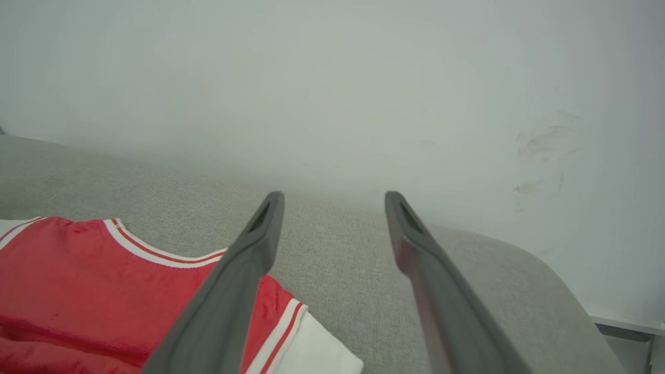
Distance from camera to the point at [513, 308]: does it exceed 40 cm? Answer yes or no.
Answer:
no
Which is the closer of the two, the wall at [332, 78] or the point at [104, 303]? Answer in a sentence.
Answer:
The point at [104, 303] is nearer the lens.
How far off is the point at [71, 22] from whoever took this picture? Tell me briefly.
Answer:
Around 48.6 cm.
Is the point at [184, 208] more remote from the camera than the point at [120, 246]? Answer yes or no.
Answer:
yes
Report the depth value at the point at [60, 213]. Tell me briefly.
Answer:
27.7 cm from the camera.
